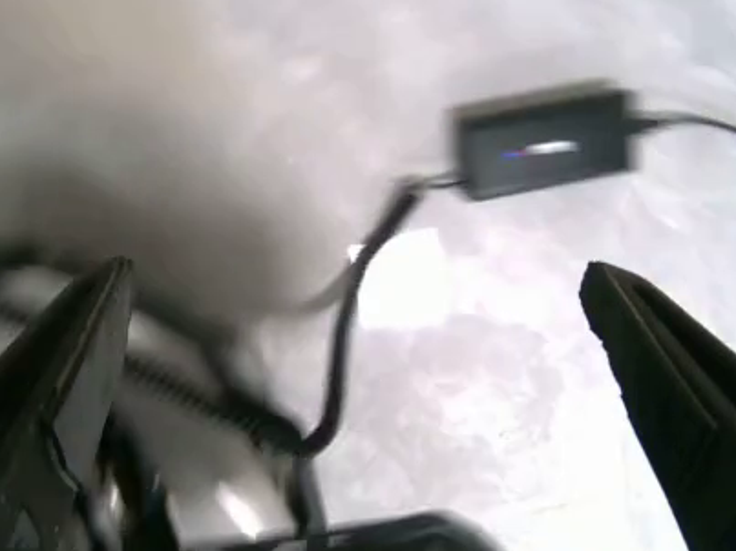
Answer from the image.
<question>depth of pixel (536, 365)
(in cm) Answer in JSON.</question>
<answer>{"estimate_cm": 80.5}</answer>
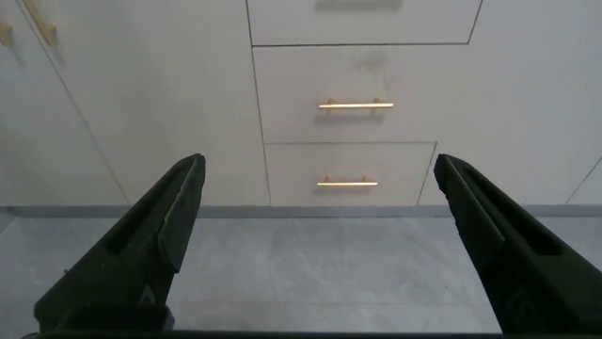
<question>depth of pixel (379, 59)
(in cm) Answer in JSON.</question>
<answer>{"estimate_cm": 60.0}</answer>
